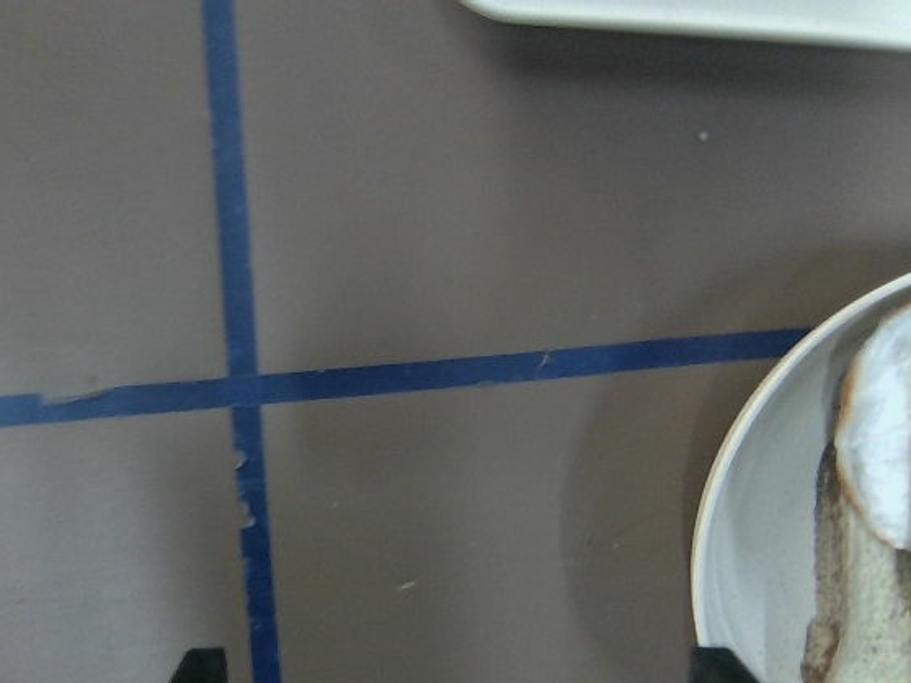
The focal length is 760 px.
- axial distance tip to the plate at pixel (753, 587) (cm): 11
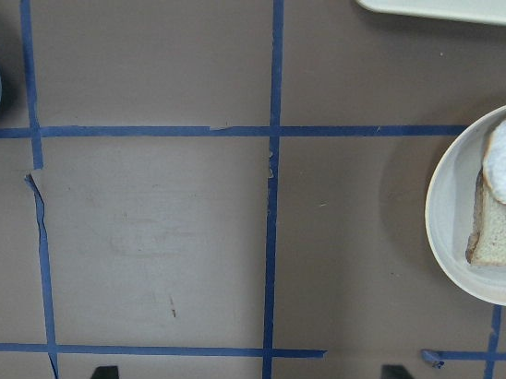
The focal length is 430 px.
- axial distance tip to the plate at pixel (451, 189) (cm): 27
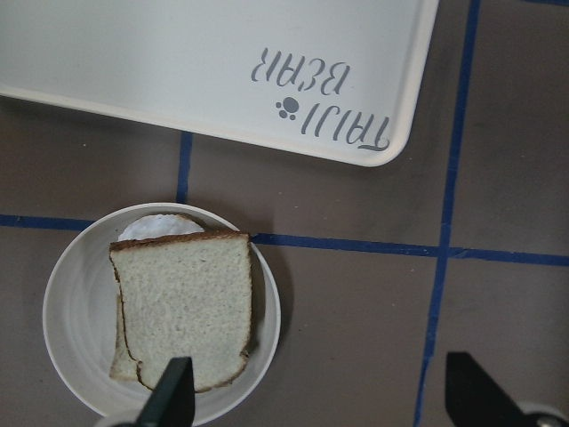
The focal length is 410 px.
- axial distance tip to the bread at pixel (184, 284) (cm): 17
